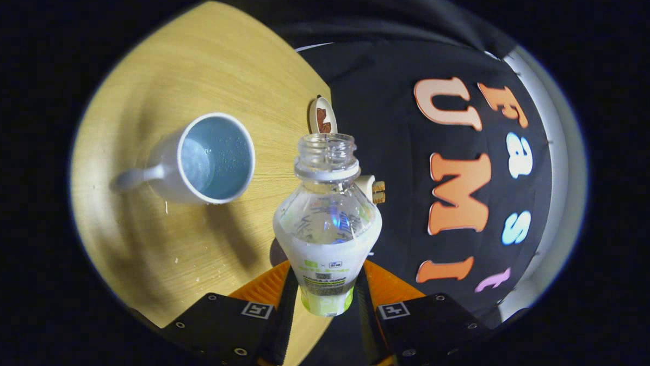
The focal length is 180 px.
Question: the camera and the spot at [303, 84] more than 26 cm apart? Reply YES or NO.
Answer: YES.

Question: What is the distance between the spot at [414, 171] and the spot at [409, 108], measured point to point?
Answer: That's roughly 31.7 cm.

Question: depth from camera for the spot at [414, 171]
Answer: Somewhere near 63.9 cm.

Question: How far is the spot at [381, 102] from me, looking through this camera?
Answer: Maybe 68.5 cm.

